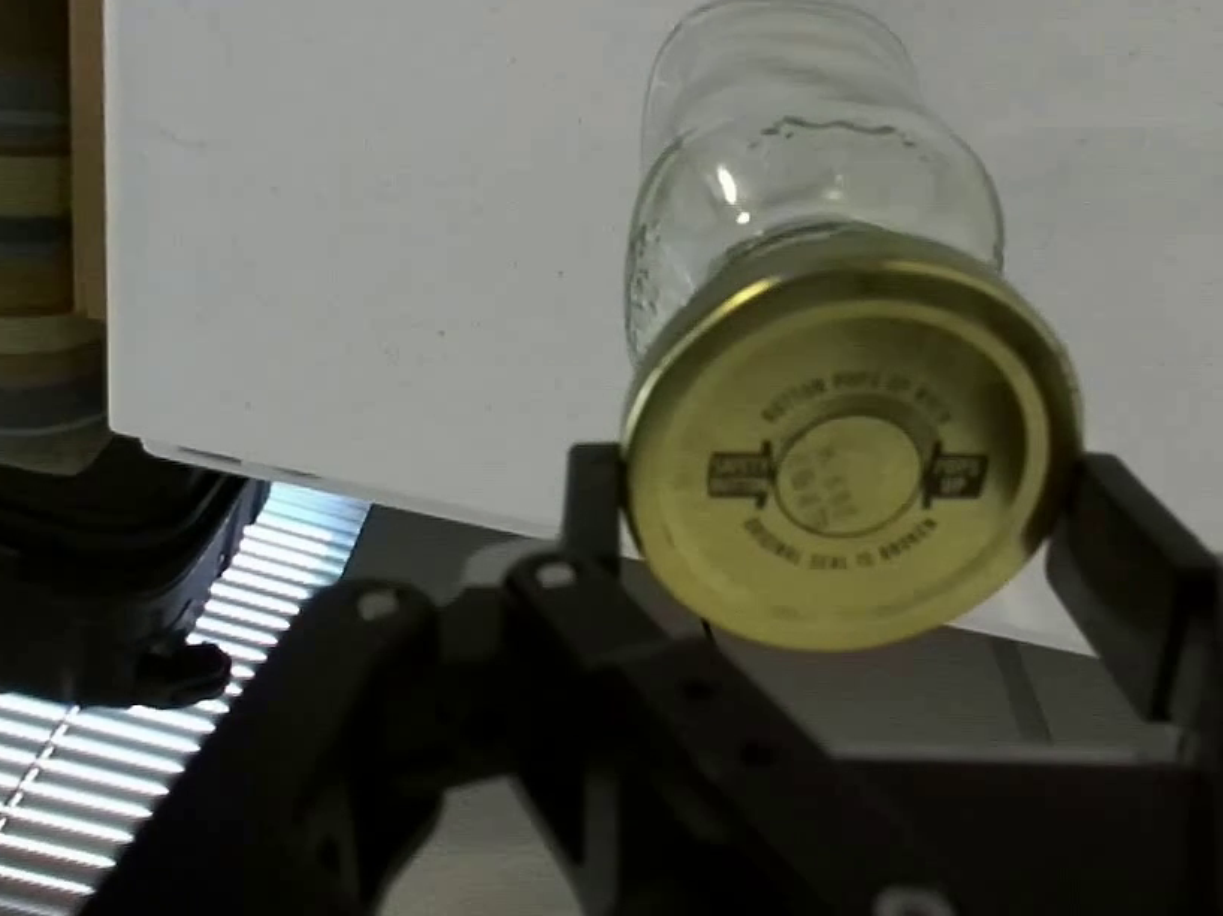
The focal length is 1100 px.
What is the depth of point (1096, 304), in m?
0.388
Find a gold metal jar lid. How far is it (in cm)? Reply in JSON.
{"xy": [852, 425], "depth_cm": 15.8}
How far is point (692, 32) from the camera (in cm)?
33.4
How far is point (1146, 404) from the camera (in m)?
0.407
